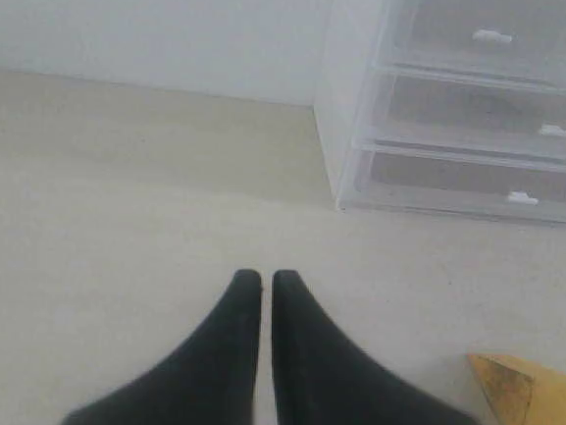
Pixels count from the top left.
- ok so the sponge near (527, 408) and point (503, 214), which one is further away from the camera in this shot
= point (503, 214)
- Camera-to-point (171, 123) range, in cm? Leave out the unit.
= 58.6
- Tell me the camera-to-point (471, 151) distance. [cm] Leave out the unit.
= 46.4
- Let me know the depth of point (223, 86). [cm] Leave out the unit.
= 65.8
